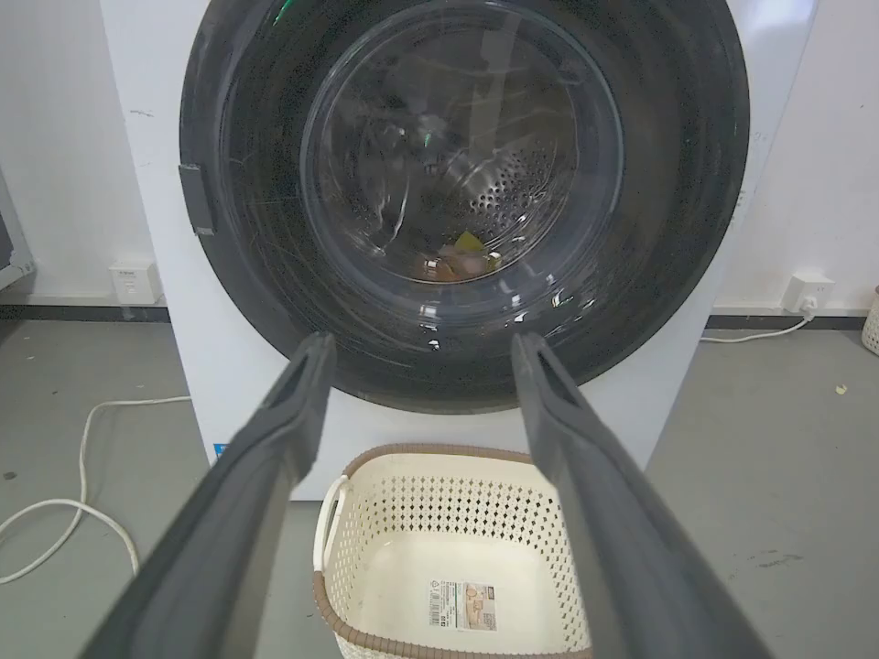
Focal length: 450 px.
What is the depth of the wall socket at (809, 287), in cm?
119.3
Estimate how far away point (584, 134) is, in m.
0.426
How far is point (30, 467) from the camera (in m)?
0.715
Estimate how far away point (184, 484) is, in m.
0.690
